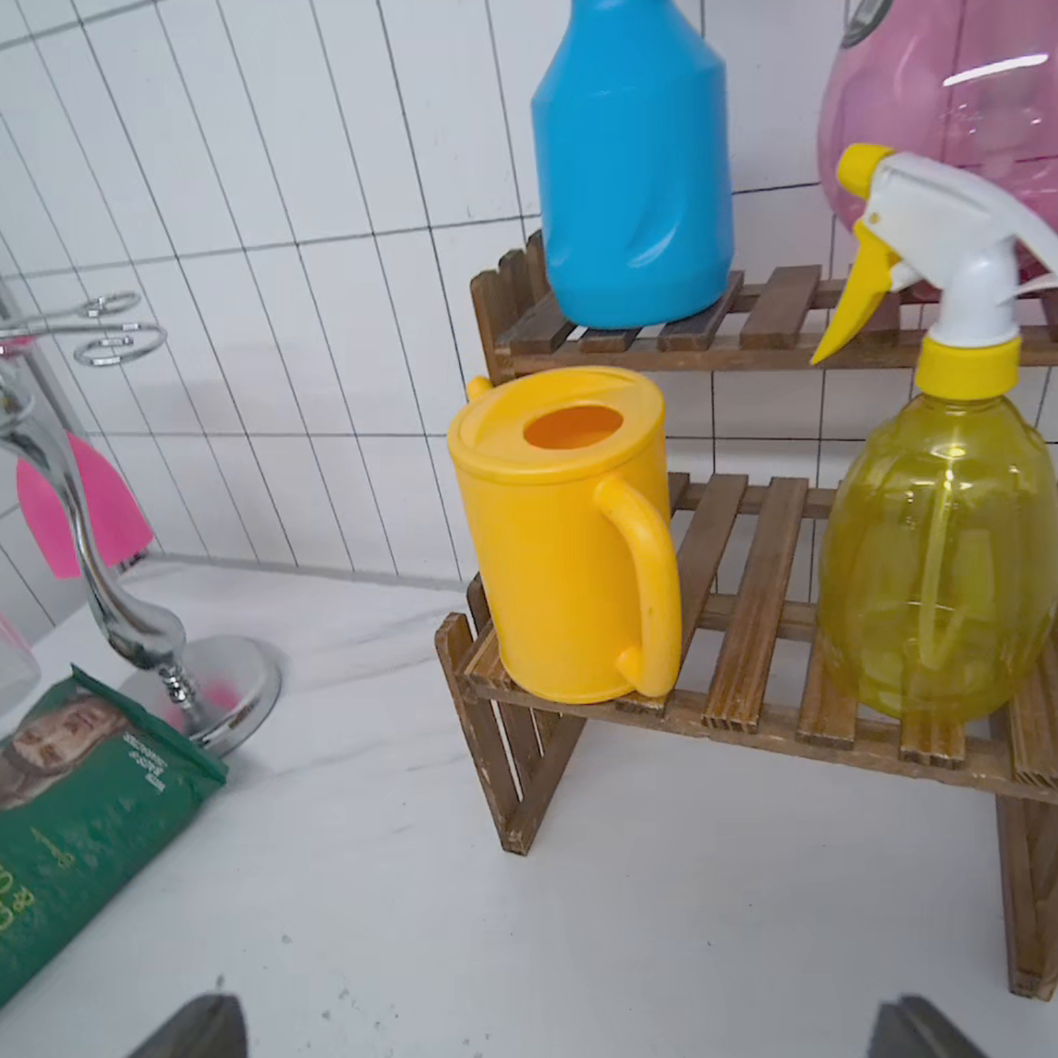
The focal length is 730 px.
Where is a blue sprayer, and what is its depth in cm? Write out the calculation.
Position in the image: (628, 164)
Edge pixels: (536, 154), (728, 143)
Span in pixels = sqrt((728 - 536)^2 + (154 - 143)^2) = 192 px
Physical span ≈ 8.8 cm
Depth = focal length * physical span / span in pixels = 730 * 8.8 / 192 = 33.5 cm
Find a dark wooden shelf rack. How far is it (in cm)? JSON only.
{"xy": [762, 600], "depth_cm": 38.8}
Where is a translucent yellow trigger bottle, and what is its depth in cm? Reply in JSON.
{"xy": [944, 557], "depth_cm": 26.8}
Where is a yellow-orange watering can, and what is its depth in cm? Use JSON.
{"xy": [561, 533], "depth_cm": 29.7}
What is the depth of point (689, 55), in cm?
31.4
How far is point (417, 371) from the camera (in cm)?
64.8
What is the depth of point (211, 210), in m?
0.628
